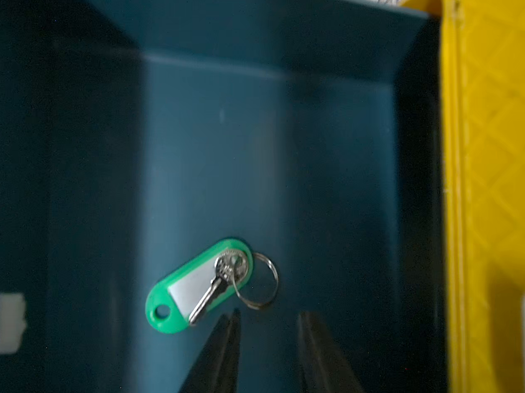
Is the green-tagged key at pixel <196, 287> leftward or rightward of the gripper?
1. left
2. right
1
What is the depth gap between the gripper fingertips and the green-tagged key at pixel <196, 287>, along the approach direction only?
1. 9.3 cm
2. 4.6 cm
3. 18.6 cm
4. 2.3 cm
4
